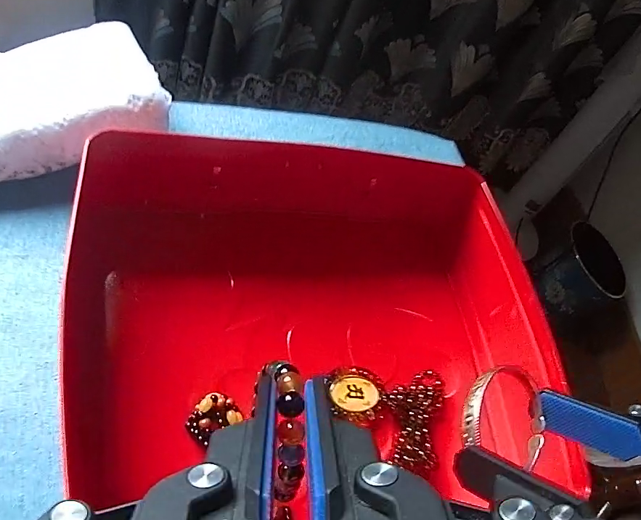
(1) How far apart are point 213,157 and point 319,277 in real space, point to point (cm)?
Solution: 9.9 cm
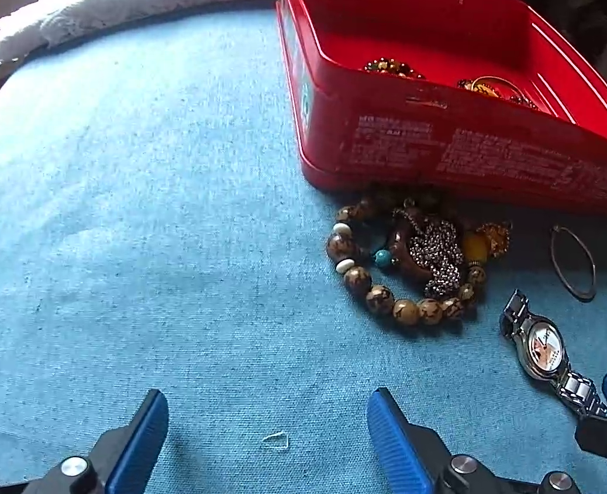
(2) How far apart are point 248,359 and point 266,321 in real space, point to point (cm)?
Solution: 1.7 cm
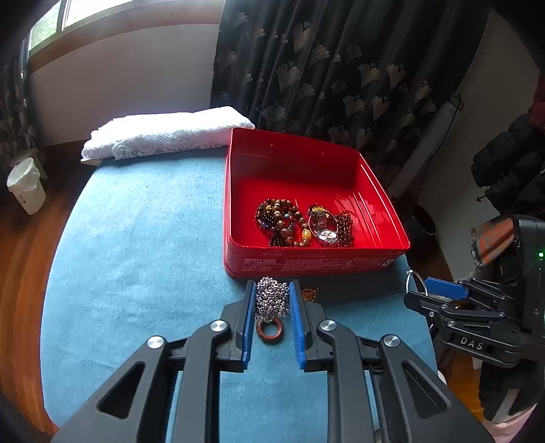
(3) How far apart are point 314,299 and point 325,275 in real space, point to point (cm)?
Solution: 3.7 cm
